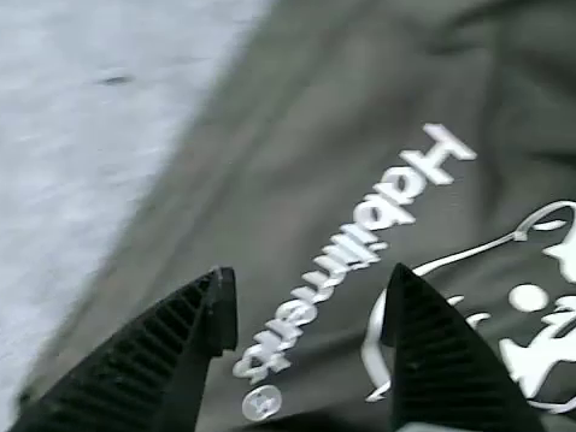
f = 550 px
The camera sees the spot at 194,300 at a depth of 0.117 m.
Measured from the camera, the spot at 331,57 is 0.199 m away.
Between the spot at 222,142 and the spot at 216,290, the one closer to the camera is the spot at 216,290.
The depth of the spot at 112,170 is 0.210 m.
The camera is separated from the spot at 184,113 by 0.210 m.
The depth of the spot at 50,217 is 0.213 m.
Straight-line distance, the spot at 194,300 to the spot at 50,217: 0.123 m.
